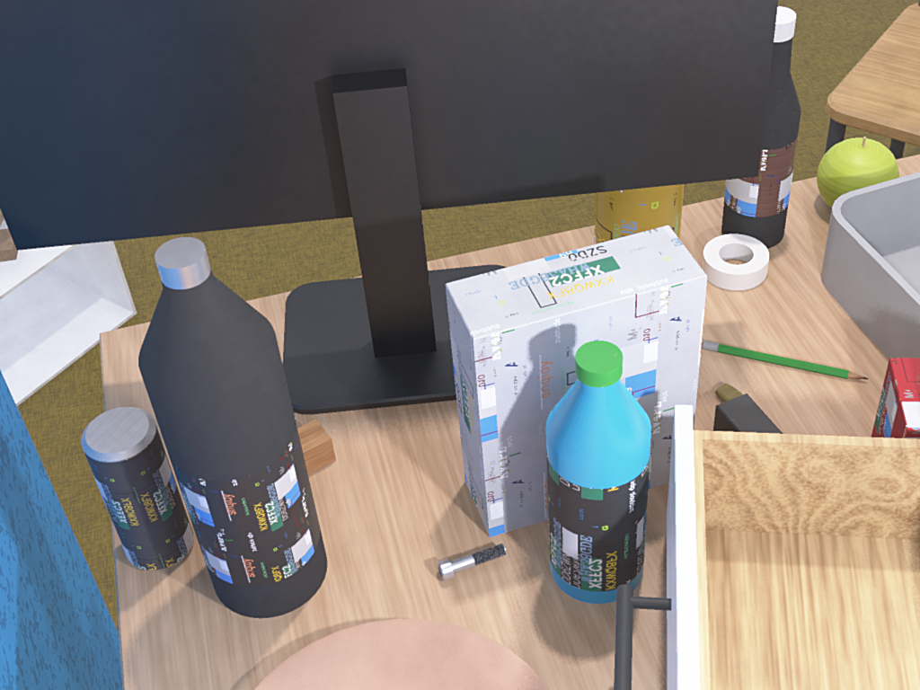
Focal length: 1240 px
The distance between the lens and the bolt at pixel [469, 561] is ninety-three centimetres.
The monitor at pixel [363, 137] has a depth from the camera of ninety-four centimetres.
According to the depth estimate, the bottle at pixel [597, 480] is eighty-one centimetres from the camera.
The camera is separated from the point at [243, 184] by ninety-nine centimetres.
